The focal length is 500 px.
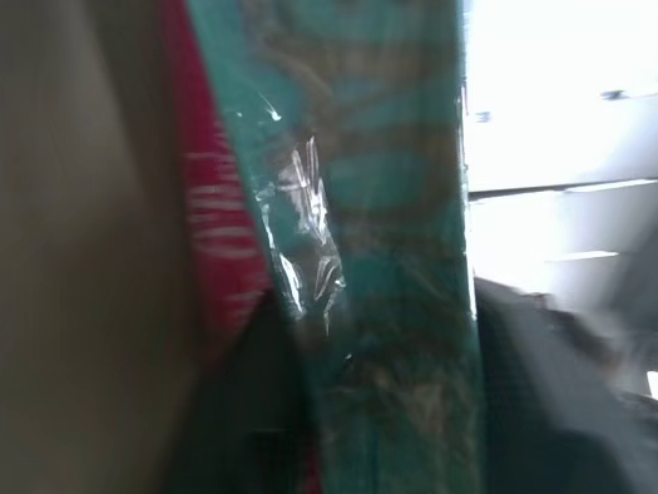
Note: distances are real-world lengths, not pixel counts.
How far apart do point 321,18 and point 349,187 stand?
22 mm

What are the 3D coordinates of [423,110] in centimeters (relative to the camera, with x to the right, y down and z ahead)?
(1.2, -1.7, 6.3)

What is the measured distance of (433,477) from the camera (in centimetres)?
7.0

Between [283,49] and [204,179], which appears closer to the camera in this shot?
[283,49]

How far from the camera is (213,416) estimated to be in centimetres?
6.1

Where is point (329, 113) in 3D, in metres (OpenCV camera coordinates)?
(0.000, -0.017, 0.065)

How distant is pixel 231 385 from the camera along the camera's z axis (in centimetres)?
6.2

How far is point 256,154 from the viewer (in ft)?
0.219

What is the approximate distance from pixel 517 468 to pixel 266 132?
54mm

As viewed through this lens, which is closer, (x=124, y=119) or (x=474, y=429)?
(x=474, y=429)

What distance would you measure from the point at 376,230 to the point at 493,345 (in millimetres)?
21

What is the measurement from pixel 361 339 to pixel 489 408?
0.063 ft

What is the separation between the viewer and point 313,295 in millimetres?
68

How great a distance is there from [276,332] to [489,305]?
0.097 feet

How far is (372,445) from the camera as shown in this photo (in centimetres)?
7.1

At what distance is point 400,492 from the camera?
7.3 cm

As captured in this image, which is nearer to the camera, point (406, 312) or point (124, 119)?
point (406, 312)

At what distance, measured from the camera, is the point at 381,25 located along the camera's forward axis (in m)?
0.063

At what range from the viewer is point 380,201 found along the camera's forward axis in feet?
0.215

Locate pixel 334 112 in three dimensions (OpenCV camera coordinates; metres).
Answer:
(0.001, -0.018, 0.065)
